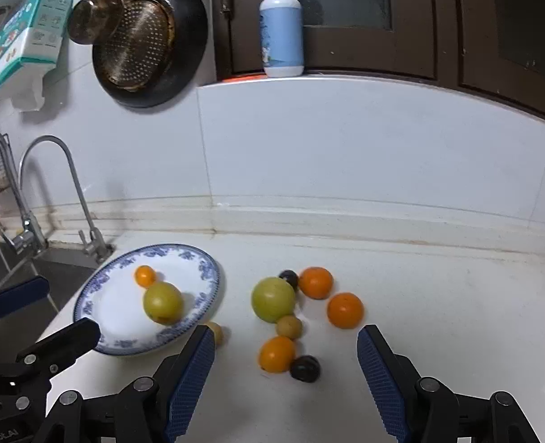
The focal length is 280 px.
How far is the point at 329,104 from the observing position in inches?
14.13

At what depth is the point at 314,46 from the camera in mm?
379

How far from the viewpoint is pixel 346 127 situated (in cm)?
36.9

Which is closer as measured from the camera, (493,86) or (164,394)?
(164,394)

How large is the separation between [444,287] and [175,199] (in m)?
0.462

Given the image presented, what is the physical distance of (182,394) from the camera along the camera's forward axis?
2.78 inches

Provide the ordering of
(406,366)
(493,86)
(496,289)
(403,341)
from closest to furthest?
(406,366), (403,341), (496,289), (493,86)

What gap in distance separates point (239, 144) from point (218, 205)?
0.376 ft

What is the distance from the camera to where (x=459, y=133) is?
0.327 m

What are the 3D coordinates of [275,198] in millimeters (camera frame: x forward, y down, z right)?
(446, -37, 5)

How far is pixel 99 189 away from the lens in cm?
51.4

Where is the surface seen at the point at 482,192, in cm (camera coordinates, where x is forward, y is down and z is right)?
(35.5, -5.9, 33.9)

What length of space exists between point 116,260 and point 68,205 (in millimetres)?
320

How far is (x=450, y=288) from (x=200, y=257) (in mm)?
358

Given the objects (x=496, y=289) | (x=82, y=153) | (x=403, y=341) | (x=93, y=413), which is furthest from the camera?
(x=82, y=153)

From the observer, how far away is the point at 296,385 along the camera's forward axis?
22.1 centimetres

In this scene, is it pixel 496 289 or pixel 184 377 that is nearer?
pixel 184 377

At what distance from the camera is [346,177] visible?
405mm

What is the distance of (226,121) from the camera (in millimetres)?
401

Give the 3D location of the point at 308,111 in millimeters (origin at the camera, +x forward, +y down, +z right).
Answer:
(370, -158, 49)

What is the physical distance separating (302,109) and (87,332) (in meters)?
0.363

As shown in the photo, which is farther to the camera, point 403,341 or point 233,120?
point 233,120

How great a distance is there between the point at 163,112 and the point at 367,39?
348mm
